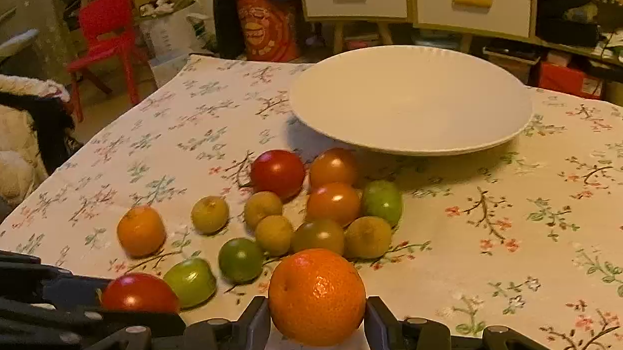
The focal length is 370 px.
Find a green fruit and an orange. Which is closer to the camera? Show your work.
Green fruit: at (192, 280), depth ≈ 20.5 cm
Orange: at (318, 295), depth ≈ 12.6 cm
Comparison: 12.6 < 20.5
Answer: orange
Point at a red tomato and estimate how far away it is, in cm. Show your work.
Position in the image: (278, 171)
Edges: (252, 164), (303, 181)
Size in pixels = √((303 - 252)² + (181 - 164)²) = 54 px
Real size ≈ 3.8 cm
Distance from the camera = focal length × real size / size in pixels = 370 × 3.8 / 54 = 26.0 cm
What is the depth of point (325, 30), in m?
1.26
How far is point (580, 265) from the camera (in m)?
0.18
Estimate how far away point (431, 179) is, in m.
0.26
